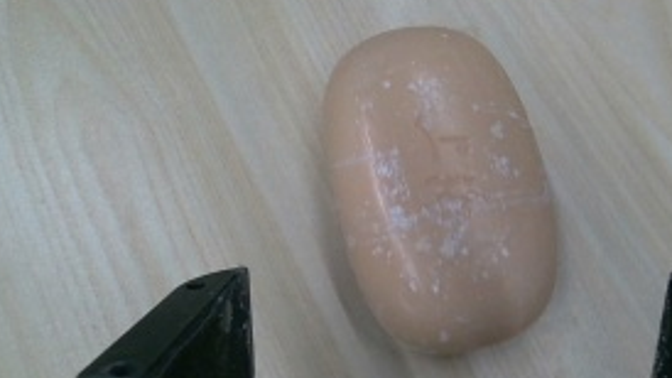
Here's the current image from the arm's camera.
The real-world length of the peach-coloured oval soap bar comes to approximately 8.9 centimeters.
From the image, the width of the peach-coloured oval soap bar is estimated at 5.6 centimeters.
